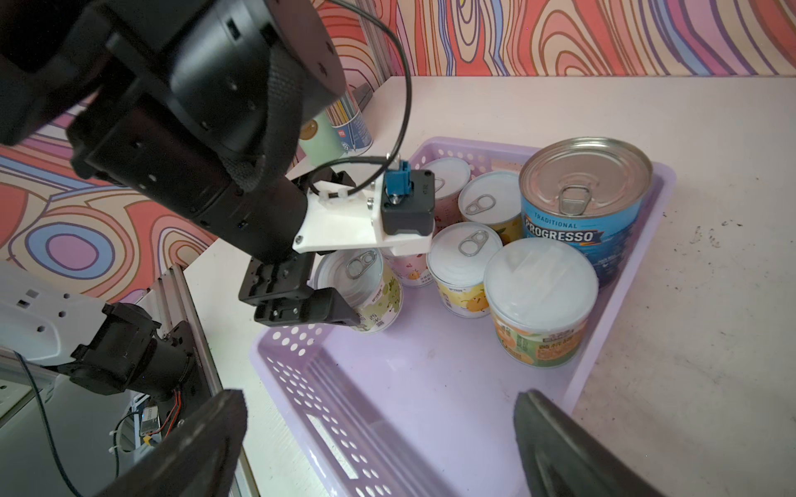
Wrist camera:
In order to align with the basket at (430, 378), should the arm translate left or right?
Right.
How far ahead, along the approach direction, is the basket at (430, 378) from the gripper fingers? [meters]
0.138 m.
